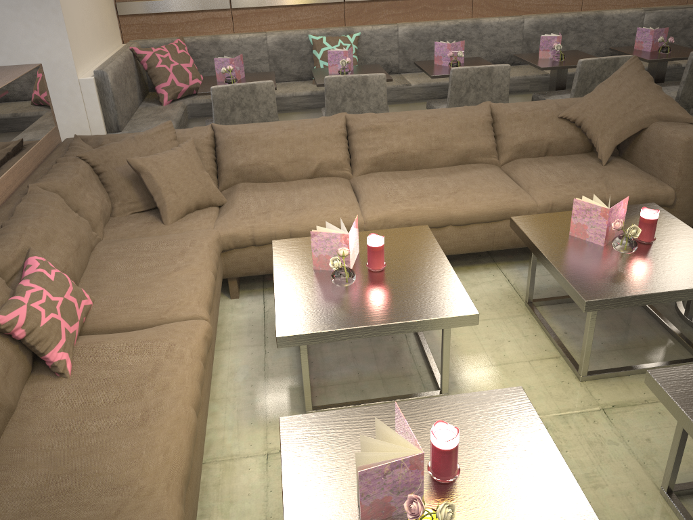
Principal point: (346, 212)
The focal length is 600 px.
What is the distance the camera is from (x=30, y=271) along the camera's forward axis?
191 cm

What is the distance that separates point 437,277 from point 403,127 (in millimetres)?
1157

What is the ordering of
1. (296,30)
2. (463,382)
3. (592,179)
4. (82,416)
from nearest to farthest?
1. (82,416)
2. (463,382)
3. (592,179)
4. (296,30)

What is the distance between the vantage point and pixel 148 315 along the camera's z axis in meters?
2.05

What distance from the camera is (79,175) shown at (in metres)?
2.62

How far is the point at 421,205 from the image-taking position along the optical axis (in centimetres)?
275

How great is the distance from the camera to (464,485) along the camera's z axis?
1341 millimetres

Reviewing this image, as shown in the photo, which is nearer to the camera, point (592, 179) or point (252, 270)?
point (252, 270)

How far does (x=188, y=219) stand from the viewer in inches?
107

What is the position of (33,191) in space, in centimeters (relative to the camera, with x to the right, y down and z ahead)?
(-126, -8, 240)

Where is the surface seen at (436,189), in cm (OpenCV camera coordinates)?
(43, -11, 290)

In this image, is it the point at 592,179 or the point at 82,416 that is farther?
the point at 592,179

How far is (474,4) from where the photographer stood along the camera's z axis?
498 cm

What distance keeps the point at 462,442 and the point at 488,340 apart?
1049mm

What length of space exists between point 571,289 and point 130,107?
10.4ft

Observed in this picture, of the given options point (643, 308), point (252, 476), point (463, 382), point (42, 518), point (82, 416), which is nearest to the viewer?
point (42, 518)

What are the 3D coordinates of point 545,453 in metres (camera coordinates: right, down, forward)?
(0.47, 0.57, 1.41)

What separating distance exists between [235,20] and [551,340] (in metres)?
3.56

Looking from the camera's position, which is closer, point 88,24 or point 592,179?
point 592,179

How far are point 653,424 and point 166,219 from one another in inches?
81.3

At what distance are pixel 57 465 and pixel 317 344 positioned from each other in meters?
1.18

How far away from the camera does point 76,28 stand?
143 inches

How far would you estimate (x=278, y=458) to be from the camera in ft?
6.41
